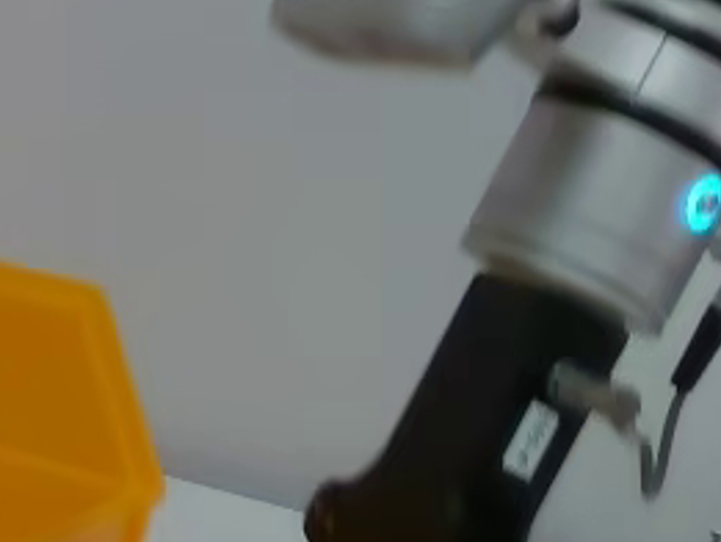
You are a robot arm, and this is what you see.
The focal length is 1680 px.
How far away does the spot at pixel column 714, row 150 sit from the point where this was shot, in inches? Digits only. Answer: 17.2
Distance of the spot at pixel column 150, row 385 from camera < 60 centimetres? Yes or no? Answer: No.
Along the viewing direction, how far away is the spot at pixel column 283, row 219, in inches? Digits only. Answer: 33.0
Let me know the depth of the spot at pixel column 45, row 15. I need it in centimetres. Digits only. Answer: 84.0
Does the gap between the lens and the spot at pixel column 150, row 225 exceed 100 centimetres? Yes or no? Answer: No.
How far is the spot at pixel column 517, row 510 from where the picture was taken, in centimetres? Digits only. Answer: 43.2
